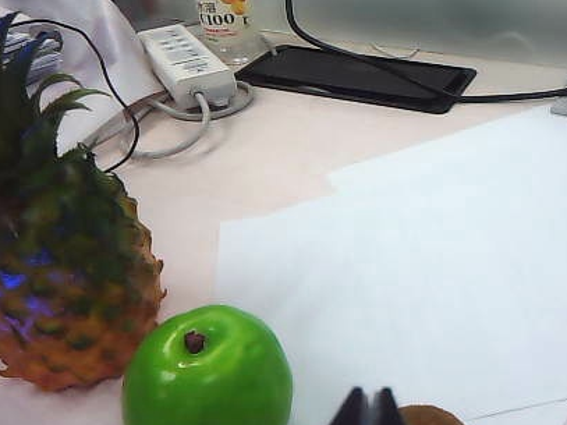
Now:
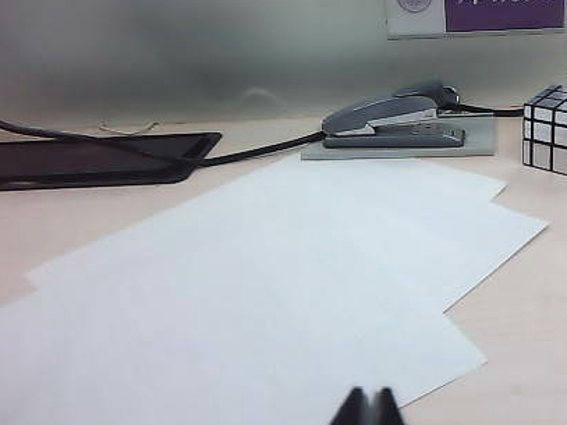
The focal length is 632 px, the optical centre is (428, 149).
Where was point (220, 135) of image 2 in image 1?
[475, 73]
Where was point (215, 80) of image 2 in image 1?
[478, 18]
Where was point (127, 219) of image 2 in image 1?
[401, 142]
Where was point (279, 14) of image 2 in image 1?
out of view
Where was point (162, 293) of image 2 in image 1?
[434, 219]
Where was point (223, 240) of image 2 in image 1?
[483, 180]
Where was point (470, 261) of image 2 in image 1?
out of view
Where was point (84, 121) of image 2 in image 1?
[359, 38]
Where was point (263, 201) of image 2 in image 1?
[517, 149]
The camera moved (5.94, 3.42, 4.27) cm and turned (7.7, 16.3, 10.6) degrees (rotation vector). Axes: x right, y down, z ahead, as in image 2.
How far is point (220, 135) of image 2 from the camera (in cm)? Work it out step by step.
Same point in image 1: (475, 73)
Lens distortion: small
Corrected for the turn = (475, 73) rotated by (-7.7, -16.3, -10.6) degrees = (287, 167)
Shift in x = 287 - 220 = 67 px
Pixels from centre = 287 - 428 = -141 px
Depth = (focal length · move right - pixels from centre · move ahead) / shift = (632 · 5.94 - (-141) · 4.27) / 67 = (3754.08 - (-602.07)) / 67 = 4356.15 / 67 = 65.0 cm
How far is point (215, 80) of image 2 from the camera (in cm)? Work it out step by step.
Same point in image 1: (478, 18)
Lens distortion: small
Corrected for the turn = (478, 18) rotated by (-7.7, -16.3, -10.6) degrees = (280, 113)
Shift in x = 280 - 215 = 65 px
Pixels from centre = 280 - 428 = -148 px
Depth = (focal length · move right - pixels from centre · move ahead) / shift = (632 · 5.94 - (-148) · 4.27) / 65 = (3754.08 - (-631.96)) / 65 = 4386.04 / 65 = 67.5 cm
